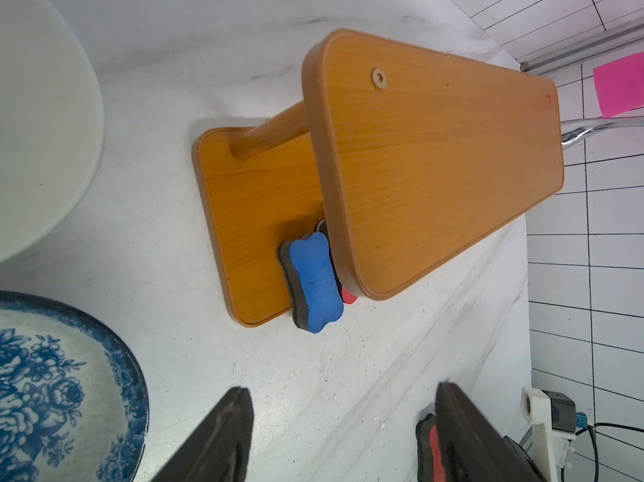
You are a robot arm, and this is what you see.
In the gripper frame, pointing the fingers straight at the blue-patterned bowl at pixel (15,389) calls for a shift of 5.9 inches to the left and 1.7 inches down.
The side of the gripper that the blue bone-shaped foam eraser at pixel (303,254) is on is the left.
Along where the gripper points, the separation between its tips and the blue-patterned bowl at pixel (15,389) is 1.3 inches.
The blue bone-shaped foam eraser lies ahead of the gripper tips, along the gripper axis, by 5.3 inches.
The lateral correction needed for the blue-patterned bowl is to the left.
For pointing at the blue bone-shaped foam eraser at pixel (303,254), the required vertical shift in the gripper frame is down.
